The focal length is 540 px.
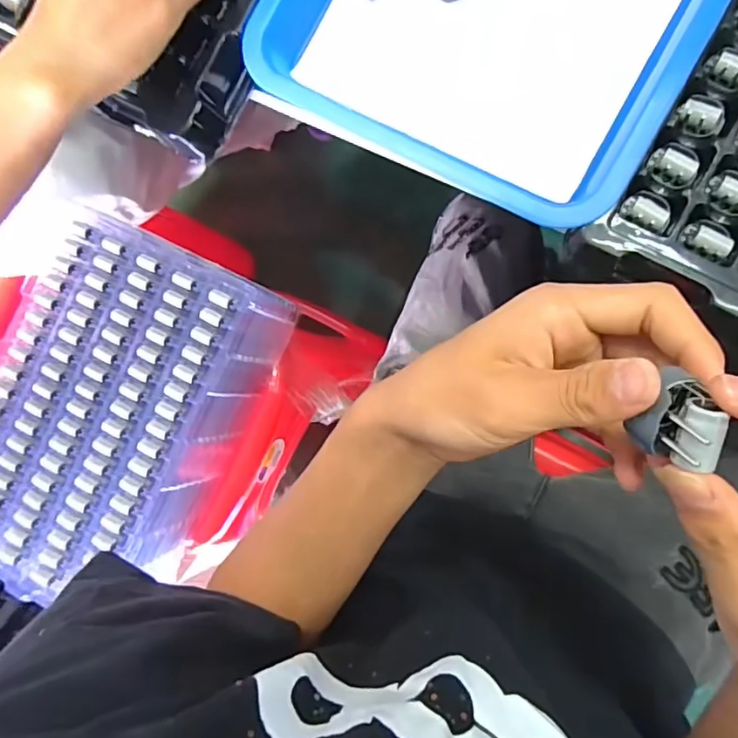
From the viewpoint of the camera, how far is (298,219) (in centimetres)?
112.4

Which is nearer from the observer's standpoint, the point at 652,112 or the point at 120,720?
the point at 120,720

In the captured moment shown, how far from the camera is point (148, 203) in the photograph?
0.748m

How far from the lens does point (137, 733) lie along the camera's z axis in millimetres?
188

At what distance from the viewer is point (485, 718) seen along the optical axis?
24.0 cm

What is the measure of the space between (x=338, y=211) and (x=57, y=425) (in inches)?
27.94

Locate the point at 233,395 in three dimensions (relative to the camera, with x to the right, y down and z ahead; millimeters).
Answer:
(-135, 27, 562)

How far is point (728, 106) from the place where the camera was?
0.978 feet

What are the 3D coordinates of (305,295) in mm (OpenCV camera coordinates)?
(-124, -152, 1116)

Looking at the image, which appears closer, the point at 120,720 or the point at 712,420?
the point at 712,420

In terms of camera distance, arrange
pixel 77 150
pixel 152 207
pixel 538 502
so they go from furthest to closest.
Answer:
pixel 152 207 → pixel 77 150 → pixel 538 502

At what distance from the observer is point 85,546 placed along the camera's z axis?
1.787ft

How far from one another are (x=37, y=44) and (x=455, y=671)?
0.397m

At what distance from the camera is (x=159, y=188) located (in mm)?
762

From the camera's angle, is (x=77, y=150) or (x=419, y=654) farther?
(x=77, y=150)

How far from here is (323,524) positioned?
286 mm

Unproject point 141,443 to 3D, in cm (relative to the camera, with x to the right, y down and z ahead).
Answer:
(-21.6, 7.1, 53.8)

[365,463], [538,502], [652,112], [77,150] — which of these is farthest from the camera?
[77,150]

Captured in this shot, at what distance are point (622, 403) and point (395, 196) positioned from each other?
0.983m

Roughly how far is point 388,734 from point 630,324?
0.183 m

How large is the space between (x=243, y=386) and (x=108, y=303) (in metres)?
0.153

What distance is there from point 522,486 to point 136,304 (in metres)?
0.408

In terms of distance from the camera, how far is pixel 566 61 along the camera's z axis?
0.380 m
